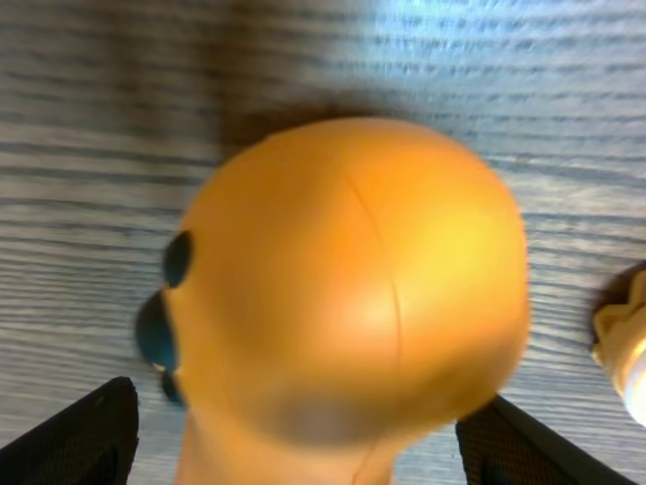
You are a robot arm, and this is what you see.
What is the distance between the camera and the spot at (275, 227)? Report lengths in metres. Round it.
Estimated at 0.06 metres.
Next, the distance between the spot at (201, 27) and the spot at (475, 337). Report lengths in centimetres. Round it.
Best guess: 8 centimetres.
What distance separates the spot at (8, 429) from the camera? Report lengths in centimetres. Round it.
The depth is 16 centimetres.
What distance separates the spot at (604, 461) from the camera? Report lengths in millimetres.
About 179 millimetres.
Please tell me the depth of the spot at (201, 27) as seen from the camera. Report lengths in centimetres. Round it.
It's 9 centimetres away.
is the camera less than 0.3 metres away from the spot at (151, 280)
Yes.
